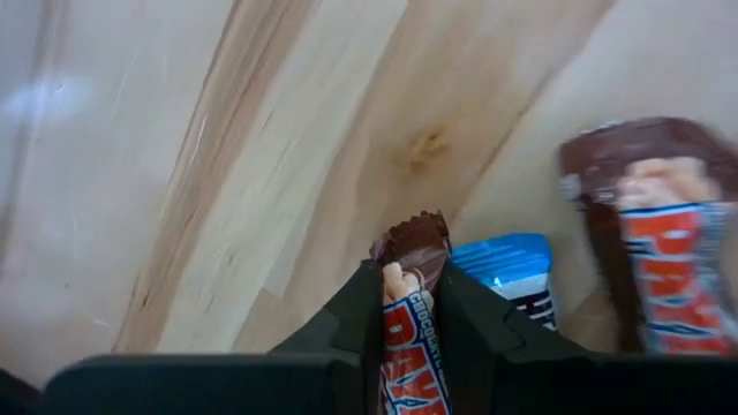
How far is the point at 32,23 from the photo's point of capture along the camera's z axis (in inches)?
4.53

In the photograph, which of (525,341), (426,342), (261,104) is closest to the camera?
(525,341)

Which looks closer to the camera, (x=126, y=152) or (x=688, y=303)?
(x=688, y=303)

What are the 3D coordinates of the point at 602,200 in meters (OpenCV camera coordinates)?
(0.053, -0.003, 0.086)

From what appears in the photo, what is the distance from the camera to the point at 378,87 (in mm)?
103

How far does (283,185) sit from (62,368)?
142mm

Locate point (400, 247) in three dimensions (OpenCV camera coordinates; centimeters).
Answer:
(0.7, 0.9, 9.8)

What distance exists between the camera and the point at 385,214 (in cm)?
11.4

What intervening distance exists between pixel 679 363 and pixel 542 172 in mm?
74

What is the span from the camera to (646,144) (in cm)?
8.3

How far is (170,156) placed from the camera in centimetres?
12.1

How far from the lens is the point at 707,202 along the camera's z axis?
0.077m

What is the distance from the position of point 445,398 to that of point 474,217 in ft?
0.163

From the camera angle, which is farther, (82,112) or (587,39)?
(82,112)

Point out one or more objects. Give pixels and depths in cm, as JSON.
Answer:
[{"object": "dark brown wrapped bar", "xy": [411, 302], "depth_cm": 8.8}]

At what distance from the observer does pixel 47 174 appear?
0.132 metres

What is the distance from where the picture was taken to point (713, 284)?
0.080 metres

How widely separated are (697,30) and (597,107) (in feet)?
0.083
